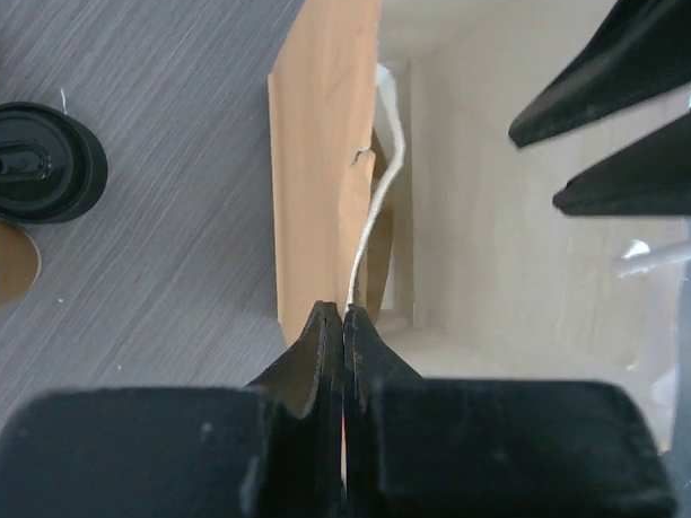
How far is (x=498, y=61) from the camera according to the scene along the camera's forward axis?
0.27 meters

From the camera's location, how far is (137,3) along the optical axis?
35.8cm

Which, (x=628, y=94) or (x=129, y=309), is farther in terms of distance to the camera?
(x=129, y=309)

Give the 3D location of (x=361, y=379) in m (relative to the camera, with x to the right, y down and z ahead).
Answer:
(0.003, 0.022, 0.082)

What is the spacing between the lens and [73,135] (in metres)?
0.33

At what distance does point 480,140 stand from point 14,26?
14.38 inches

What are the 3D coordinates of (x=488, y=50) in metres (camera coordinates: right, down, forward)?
(0.089, -0.131, 0.273)

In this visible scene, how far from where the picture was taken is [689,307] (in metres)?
0.47

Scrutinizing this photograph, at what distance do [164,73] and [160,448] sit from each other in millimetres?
398

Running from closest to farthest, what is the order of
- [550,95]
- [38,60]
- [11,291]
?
1. [550,95]
2. [11,291]
3. [38,60]

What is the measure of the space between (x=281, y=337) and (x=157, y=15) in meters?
0.29

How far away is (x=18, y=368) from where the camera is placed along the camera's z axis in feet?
1.19

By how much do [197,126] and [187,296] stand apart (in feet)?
0.47

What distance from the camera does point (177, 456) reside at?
0.102 feet

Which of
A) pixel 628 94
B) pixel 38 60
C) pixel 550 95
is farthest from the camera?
pixel 38 60

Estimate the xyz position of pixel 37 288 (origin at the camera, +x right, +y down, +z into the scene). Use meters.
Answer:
(-0.251, 0.024, 0.361)

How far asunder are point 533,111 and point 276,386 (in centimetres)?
9.5

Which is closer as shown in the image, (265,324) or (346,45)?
(346,45)

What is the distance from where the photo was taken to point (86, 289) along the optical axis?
0.37m

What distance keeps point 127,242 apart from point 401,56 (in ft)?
0.88

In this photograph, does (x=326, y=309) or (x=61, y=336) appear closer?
(x=326, y=309)

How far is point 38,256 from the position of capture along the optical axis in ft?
1.16

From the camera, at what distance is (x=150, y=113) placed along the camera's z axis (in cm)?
36.6
